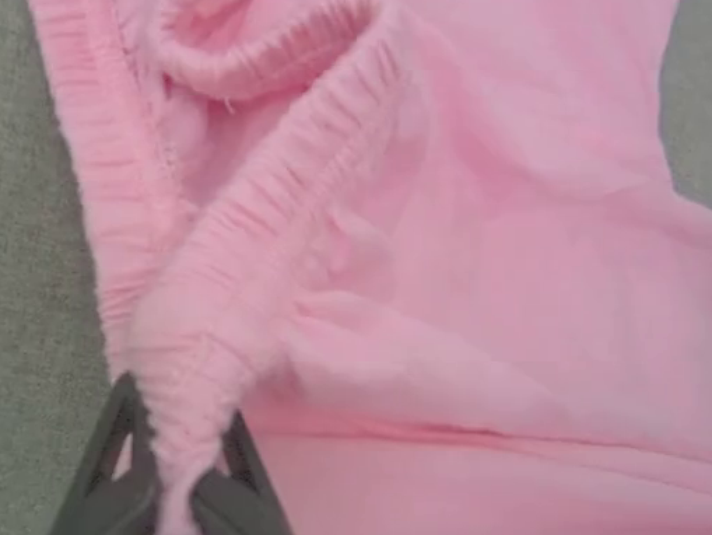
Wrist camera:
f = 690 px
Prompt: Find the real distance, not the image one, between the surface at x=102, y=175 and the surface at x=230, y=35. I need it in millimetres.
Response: 52 mm

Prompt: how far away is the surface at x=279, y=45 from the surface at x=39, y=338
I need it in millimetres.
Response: 84 mm

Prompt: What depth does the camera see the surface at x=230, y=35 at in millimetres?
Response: 162 mm

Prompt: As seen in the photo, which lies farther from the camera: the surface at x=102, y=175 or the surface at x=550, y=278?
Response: the surface at x=550, y=278

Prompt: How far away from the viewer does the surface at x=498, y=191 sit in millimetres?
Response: 231 mm

